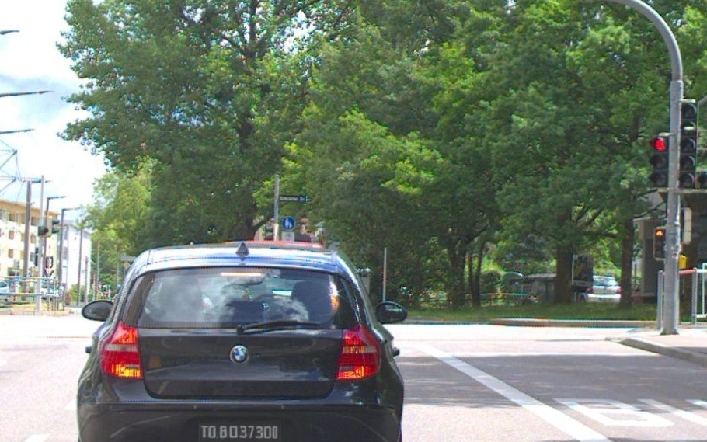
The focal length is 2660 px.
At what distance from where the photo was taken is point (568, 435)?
65.2 ft

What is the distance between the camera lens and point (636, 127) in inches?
2807

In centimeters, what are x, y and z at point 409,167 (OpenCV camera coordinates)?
(163, -154, 7752)

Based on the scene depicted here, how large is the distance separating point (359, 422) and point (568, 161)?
66.6m

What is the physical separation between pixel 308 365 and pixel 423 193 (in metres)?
62.6

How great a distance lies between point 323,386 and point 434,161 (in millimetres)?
63549

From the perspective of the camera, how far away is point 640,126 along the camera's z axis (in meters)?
71.8

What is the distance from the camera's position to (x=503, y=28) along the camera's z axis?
2852 inches

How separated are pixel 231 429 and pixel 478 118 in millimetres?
65514

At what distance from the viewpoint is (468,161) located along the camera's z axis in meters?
76.0

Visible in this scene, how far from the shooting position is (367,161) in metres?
78.9

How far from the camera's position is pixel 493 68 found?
78837 millimetres

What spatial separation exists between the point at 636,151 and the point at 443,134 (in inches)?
377

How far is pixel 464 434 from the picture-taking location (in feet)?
66.2

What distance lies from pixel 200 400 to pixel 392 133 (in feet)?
209

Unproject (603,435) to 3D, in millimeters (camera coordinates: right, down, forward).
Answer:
(1867, 1594, 19876)

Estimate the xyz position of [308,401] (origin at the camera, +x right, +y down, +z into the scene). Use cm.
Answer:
(-23, 89, 1323)

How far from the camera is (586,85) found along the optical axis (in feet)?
233
